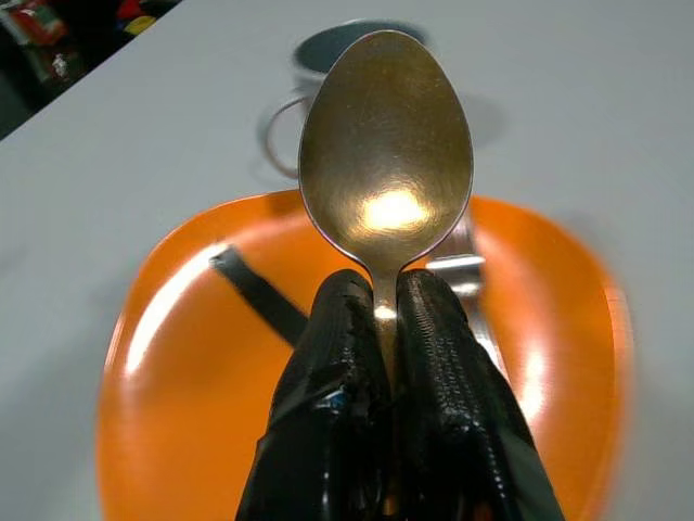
Input: Is it the gold spoon at x=386, y=162 or point x=49, y=350 that's closer to the camera? Use a full sentence.
Output: Comparing the gold spoon at x=386, y=162 and point x=49, y=350, the smaller distance from the camera belongs to the gold spoon at x=386, y=162.
Input: What's the range from the camera to point x=574, y=341? Report lengths in cm. Use a full sentence.
Output: Looking through the camera, point x=574, y=341 is about 17.4 cm away.
Input: Give me the depth of point x=338, y=278. Report lengths in cm. Use a full sentence.
Output: Point x=338, y=278 has a depth from the camera of 9.8 cm.
Input: Need depth of point x=329, y=288 from the camera. Report lengths in cm. Use a full sentence.
Output: The depth of point x=329, y=288 is 9.4 cm.
Input: How far is point x=125, y=445 from where the picture was taken? Report lengths in cm. Use a full sentence.
Output: The distance from the camera to point x=125, y=445 is 17.8 cm.
Input: Along the viewing direction, how far away is point x=179, y=341? Report lengths in cm. Use a full sentence.
Output: The distance between the lens and point x=179, y=341 is 20.9 cm.
